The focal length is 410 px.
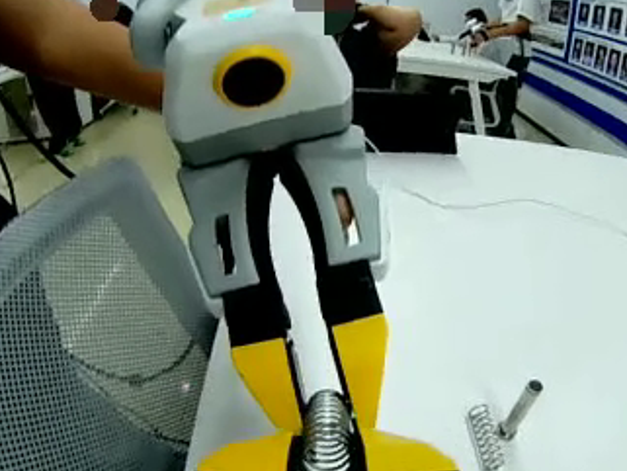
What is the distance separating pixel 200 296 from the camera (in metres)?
0.36

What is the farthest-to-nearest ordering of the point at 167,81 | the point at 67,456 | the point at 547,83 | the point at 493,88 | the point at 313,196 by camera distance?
the point at 547,83
the point at 493,88
the point at 67,456
the point at 313,196
the point at 167,81

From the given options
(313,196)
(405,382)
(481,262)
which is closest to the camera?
(313,196)

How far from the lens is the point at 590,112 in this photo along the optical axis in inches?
109.76

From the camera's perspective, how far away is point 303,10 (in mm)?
127

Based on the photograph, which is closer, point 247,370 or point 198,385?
point 247,370

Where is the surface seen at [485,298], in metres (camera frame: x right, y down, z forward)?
(0.176, 0.064, 0.392)

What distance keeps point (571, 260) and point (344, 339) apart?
44.0cm

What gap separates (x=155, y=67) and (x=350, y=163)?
3.70 inches

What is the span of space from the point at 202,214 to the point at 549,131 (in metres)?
4.26

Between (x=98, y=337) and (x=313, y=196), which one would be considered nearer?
(x=313, y=196)

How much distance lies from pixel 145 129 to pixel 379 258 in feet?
11.94

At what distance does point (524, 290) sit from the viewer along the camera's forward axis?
403 mm

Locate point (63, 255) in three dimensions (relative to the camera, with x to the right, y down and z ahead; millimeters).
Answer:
(-171, 13, 244)

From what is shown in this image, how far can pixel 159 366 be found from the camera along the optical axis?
31.2cm

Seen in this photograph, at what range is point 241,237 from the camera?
0.539ft

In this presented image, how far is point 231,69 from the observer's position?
131 mm

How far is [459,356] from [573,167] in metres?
0.65

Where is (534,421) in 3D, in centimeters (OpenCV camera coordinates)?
(17.2, 14.6, 26.5)

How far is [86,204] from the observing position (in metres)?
0.27

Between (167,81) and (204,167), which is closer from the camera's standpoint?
(167,81)

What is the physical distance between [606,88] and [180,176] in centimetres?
352.4

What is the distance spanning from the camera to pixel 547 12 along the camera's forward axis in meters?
3.22
